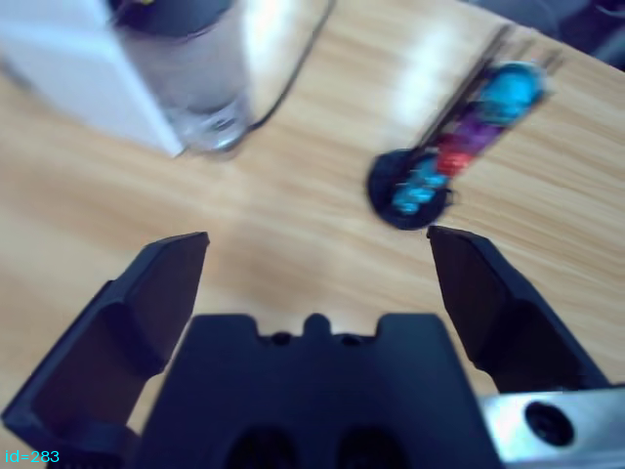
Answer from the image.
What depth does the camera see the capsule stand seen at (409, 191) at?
308 mm
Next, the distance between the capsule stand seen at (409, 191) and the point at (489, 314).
245 mm
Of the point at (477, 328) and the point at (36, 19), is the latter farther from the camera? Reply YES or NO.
YES
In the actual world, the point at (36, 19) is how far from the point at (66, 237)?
212 mm
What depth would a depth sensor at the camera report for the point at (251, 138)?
371 mm
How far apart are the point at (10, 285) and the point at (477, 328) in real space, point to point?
440 mm
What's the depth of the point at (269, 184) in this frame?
360 mm
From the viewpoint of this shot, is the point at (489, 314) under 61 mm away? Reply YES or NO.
NO
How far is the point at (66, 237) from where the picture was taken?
321 mm
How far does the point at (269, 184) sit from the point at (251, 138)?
68 mm
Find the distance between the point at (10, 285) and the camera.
303 mm
